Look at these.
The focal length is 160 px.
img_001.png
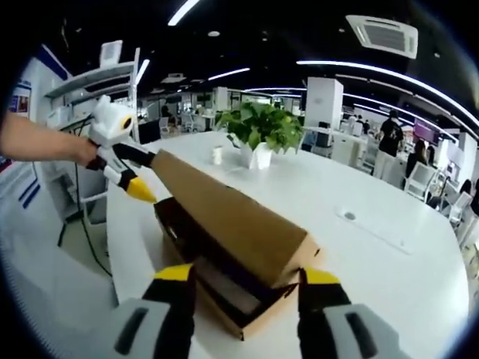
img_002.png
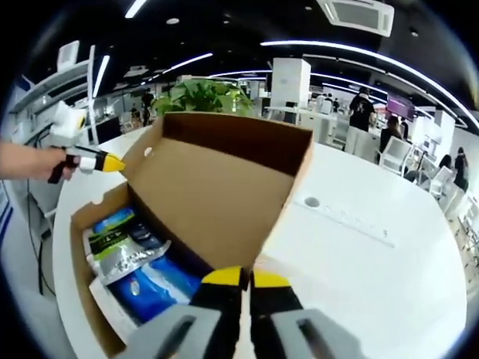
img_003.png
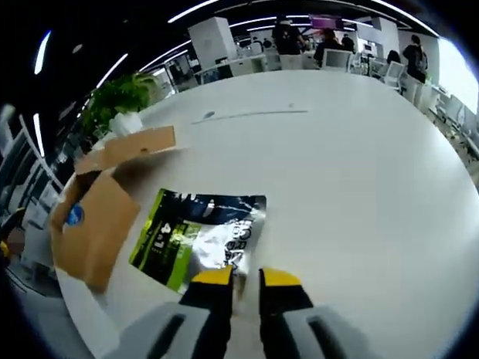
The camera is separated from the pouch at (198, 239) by 0.16 meters.
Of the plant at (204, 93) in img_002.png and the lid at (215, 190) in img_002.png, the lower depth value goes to the lid.
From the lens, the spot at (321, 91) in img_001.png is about 4.45 meters away.
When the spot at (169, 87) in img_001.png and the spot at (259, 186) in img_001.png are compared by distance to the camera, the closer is the spot at (259, 186) in img_001.png.
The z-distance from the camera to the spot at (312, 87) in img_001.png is 4.63 meters.
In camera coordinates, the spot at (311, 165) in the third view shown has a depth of 0.19 meters.
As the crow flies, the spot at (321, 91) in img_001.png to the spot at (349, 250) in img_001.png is 5.83 meters.
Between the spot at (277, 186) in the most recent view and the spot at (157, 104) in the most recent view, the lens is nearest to the spot at (277, 186) in the most recent view.
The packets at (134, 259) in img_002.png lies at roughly 0.16 meters from the camera.
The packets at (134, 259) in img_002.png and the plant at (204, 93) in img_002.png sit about 0.51 meters from each other.
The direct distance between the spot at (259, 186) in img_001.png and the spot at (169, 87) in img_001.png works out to 6.94 meters.
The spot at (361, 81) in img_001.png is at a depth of 3.57 meters.
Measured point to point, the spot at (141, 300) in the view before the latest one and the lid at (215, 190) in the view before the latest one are 0.15 meters apart.
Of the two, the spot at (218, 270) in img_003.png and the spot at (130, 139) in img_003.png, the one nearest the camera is the spot at (218, 270) in img_003.png.
